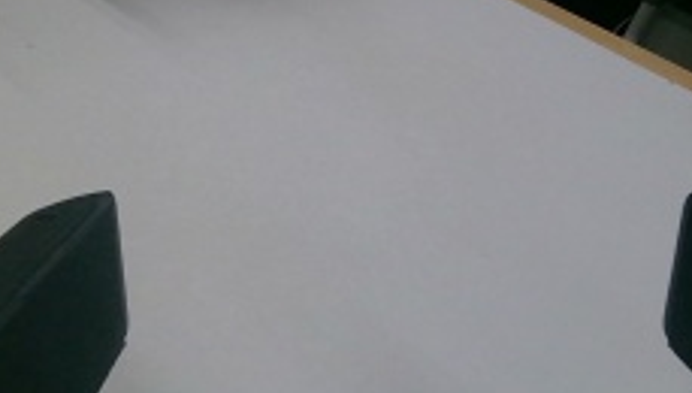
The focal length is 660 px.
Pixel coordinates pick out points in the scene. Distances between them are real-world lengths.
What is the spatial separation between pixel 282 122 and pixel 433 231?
2.96 inches

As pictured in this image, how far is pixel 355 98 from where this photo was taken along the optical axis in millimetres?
290

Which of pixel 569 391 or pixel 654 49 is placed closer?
pixel 569 391

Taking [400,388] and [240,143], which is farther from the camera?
[240,143]

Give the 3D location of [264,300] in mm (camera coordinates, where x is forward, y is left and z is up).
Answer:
(188, 23, -30)

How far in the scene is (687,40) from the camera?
156.9 cm

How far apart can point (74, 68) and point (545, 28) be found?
29.2cm

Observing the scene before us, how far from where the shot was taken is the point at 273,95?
0.28 metres

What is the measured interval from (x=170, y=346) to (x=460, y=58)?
0.791 feet

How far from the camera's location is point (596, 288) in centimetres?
23.4

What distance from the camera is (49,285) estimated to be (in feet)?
0.23

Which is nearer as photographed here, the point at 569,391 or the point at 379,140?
the point at 569,391

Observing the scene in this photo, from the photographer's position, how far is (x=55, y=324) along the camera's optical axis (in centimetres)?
7.3

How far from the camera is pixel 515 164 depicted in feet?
0.93

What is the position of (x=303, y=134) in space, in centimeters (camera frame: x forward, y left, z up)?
(25.9, 1.7, 2.5)

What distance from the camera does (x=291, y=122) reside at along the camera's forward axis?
0.863 ft

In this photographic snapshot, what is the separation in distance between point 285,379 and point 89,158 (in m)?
0.10

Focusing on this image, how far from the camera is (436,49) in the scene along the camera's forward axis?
1.156ft

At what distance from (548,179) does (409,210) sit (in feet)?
0.25

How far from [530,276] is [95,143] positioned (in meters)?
0.16

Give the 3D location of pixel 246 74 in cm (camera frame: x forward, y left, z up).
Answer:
(28.2, 4.3, 5.3)

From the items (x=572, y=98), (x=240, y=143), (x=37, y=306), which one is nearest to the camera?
(x=37, y=306)

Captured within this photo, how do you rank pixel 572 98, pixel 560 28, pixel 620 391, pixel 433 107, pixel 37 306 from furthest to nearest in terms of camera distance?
1. pixel 560 28
2. pixel 572 98
3. pixel 433 107
4. pixel 620 391
5. pixel 37 306
